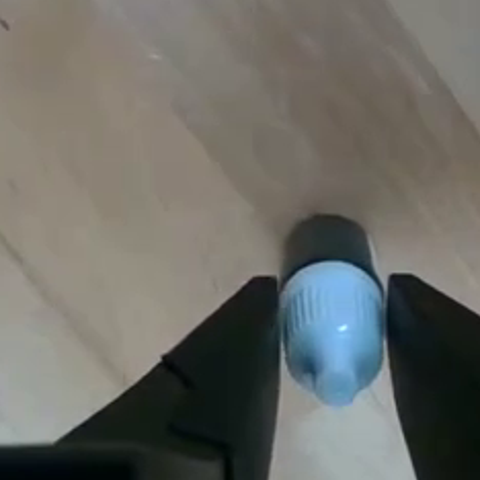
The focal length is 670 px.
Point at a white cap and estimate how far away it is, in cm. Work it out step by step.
Position in the image: (331, 302)
Endpoints: (331, 261), (331, 405)
Apparent size = 405 - 261 = 144 px
True size ~ 2.1 cm
Distance from the camera = focal length * true size / apparent size = 670 * 2.1 / 144 = 9.8 cm
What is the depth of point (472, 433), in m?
0.073
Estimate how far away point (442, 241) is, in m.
0.134
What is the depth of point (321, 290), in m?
0.101
